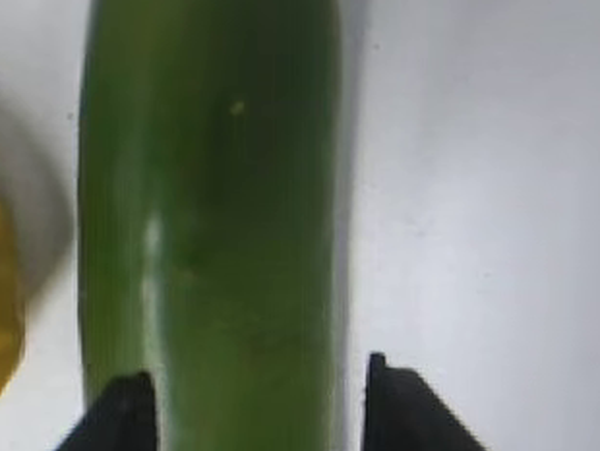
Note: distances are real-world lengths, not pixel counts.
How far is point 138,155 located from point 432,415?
6.8cm

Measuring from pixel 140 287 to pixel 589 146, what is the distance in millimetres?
89

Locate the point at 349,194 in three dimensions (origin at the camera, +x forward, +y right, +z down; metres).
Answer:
(0.188, 0.010, -0.006)

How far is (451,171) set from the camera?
18.5cm

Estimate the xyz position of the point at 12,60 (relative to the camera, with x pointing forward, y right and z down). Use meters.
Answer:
(0.185, -0.056, -0.032)

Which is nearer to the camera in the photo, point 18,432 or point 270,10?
point 270,10

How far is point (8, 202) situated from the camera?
0.193 m

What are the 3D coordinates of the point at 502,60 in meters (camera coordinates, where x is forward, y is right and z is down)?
(0.179, 0.038, -0.031)

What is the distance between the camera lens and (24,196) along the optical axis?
19.3 cm

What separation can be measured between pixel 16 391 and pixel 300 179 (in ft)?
0.294

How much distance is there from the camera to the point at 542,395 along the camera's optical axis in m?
0.198

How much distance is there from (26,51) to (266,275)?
0.227 feet

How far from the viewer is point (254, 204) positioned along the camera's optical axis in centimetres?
15.4

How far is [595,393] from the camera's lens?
197mm

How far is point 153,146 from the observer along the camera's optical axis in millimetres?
148

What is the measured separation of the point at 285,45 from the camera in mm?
153

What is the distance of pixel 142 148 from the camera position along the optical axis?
14.9 cm

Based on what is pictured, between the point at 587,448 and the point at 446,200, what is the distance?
0.061 meters

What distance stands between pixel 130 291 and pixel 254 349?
0.023 meters

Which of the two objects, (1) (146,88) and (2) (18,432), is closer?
(1) (146,88)
